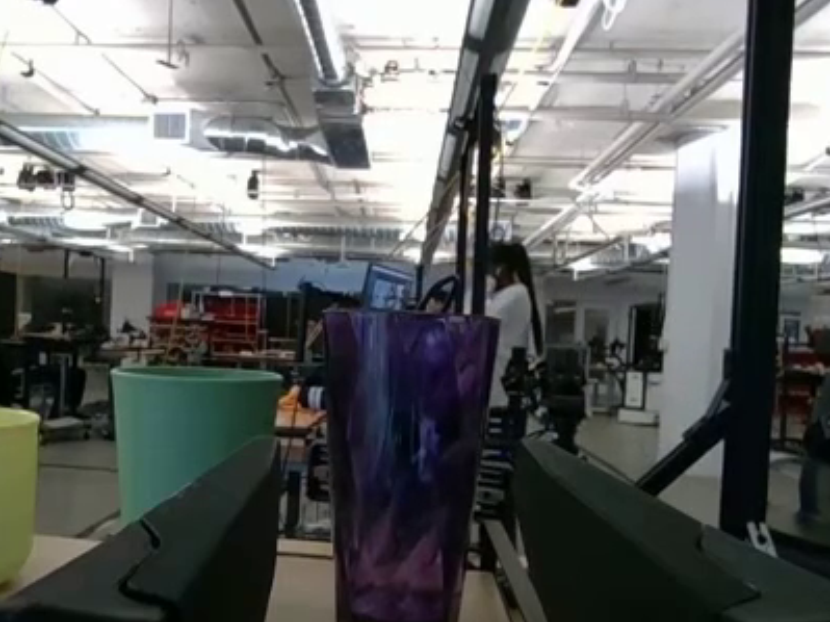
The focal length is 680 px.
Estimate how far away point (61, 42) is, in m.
4.375
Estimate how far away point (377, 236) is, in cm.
555.1
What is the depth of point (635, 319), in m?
5.075
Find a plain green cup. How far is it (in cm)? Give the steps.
Pixel: (192, 410)
Endpoints: (118, 446), (271, 435)
Apparent span = √((271 - 118)² + (446 - 435)²) = 153 px
True span ≈ 7.3 cm
Depth = focal length · true span / apparent span = 680 · 7.3 / 153 = 32.4 cm
